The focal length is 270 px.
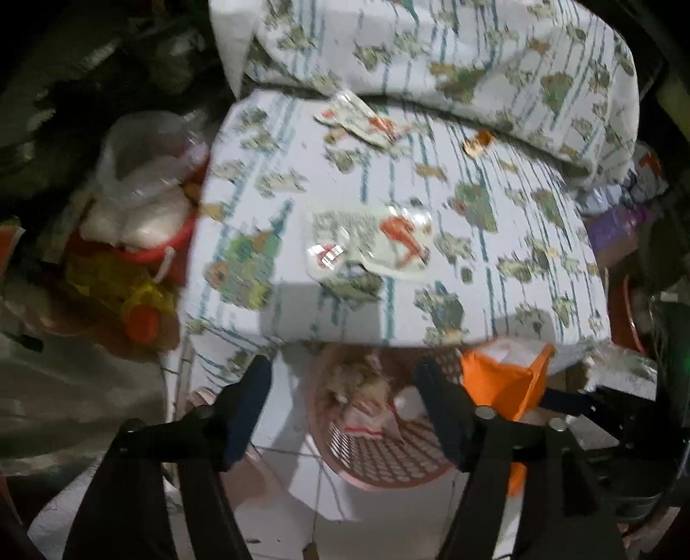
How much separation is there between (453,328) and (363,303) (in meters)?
0.084

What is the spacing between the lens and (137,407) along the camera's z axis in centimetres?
35.1

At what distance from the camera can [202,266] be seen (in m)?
0.215

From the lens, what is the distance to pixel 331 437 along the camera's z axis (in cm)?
32.4

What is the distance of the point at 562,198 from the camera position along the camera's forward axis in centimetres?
31.8

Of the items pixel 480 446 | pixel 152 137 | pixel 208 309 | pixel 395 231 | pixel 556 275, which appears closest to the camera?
pixel 480 446

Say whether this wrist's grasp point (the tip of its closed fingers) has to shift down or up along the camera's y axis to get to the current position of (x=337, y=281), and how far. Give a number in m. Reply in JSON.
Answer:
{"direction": "up", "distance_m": 0.042}

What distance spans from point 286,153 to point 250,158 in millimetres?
42

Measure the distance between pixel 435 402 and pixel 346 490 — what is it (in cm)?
50.7

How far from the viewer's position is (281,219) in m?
0.240

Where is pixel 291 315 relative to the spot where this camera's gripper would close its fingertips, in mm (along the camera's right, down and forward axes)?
(-43, -14, 78)

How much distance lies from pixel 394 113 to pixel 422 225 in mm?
214

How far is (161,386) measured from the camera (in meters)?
0.416

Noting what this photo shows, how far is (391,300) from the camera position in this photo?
222 mm

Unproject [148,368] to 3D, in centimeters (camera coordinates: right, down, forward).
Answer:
(-38.7, 15.4, 40.3)

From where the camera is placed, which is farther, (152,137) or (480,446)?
(152,137)

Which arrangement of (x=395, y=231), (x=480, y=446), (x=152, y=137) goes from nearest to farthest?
(x=480, y=446)
(x=395, y=231)
(x=152, y=137)

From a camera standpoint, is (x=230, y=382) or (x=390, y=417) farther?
(x=390, y=417)

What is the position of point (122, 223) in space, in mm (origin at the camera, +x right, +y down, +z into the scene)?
(-323, -97, 275)

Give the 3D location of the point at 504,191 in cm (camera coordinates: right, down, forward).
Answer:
(21.8, -13.5, 29.6)

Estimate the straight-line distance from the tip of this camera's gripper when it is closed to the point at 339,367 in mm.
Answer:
262

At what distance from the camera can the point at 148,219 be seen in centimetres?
29.9

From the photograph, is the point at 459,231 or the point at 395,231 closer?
the point at 395,231

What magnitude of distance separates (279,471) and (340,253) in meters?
0.469

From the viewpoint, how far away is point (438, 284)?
23.3cm

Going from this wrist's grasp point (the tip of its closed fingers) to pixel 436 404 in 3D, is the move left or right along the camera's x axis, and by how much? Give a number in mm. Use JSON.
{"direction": "right", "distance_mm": 35}
